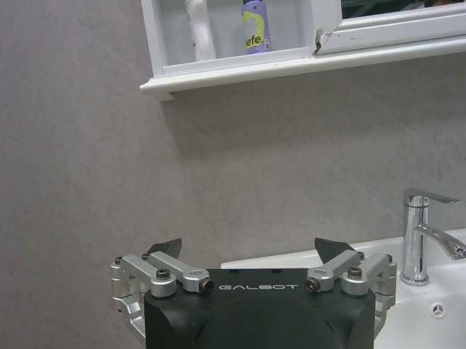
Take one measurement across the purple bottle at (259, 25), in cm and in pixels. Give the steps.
Physical size: about 3.9 cm
Edge pixels: (245, 27), (267, 24)
Apparent size = sqrt((267 - 245)^2 + (27 - 24)^2) = 22 px
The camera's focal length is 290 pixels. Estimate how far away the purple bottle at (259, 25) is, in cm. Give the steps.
Depth = focal length * physical size / apparent size = 290 * 3.9 / 22 = 51.4 cm
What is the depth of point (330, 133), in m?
0.605
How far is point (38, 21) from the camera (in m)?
0.561
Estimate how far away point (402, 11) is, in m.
0.471
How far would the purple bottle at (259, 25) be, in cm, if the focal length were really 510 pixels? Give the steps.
Depth = focal length * physical size / apparent size = 510 * 3.9 / 22 = 90.4 cm
